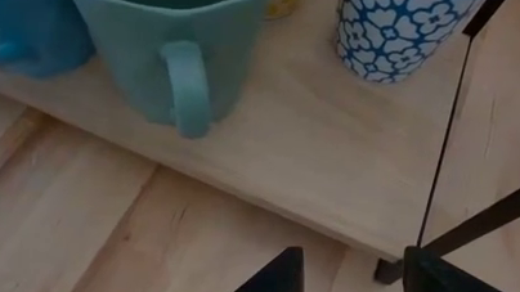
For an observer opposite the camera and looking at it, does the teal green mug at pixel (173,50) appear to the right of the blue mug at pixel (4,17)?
No.
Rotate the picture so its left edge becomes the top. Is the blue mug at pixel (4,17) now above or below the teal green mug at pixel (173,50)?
Above.
